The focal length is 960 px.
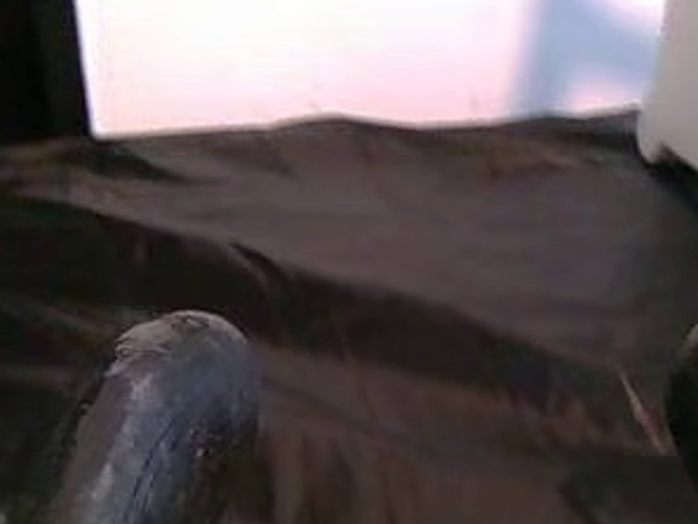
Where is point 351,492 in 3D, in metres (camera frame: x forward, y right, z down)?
(0.307, 0.001, 0.075)

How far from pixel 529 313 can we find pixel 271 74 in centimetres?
41.6

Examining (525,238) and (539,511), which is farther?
(525,238)

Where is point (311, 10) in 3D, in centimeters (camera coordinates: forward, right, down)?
(77.2, -2.8, -19.9)

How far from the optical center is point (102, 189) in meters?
0.571

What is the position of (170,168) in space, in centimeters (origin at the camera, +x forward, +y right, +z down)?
(62.4, -11.4, -6.0)

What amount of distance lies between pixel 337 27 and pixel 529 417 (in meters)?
0.504

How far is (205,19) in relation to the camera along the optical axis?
75.6cm

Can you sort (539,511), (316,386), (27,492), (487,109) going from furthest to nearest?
(487,109) → (316,386) → (539,511) → (27,492)

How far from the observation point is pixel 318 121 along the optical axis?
70.4cm

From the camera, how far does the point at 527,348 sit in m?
0.393

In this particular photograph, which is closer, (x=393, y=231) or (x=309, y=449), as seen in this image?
(x=309, y=449)

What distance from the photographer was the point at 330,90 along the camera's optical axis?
0.790 m

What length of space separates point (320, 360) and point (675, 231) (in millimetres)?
250

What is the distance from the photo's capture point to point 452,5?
79.7 centimetres

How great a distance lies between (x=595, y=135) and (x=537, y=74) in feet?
0.462

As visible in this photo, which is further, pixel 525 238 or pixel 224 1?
pixel 224 1

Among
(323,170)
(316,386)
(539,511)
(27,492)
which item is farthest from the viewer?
(323,170)

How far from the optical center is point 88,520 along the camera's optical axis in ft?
0.206

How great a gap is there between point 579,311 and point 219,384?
1.184 ft

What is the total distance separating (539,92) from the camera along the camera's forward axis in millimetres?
831

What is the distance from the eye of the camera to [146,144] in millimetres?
663

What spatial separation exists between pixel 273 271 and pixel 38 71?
15.69 inches
